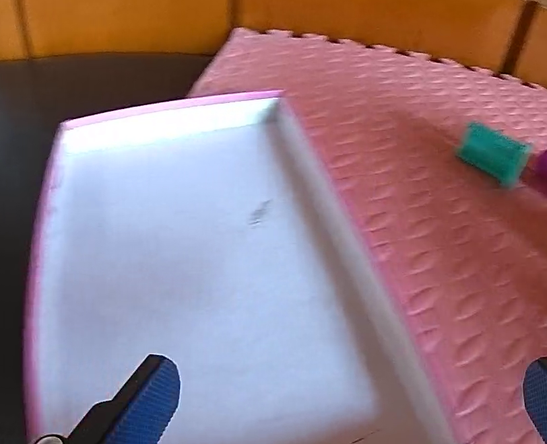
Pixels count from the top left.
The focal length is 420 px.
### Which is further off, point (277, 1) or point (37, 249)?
Depth comparison of point (277, 1) and point (37, 249): the farther is point (277, 1).

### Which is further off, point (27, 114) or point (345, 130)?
Depth comparison of point (27, 114) and point (345, 130): the farther is point (27, 114).

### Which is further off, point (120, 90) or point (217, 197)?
Depth comparison of point (120, 90) and point (217, 197): the farther is point (120, 90).

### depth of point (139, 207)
The photo places point (139, 207) at a depth of 27.9 centimeters.

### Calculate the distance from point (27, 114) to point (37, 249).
The estimated distance from point (37, 249) to point (27, 114) is 32.9 centimeters.

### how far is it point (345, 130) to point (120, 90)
The distance separating point (345, 130) and point (120, 90) is roughly 28.8 centimeters.

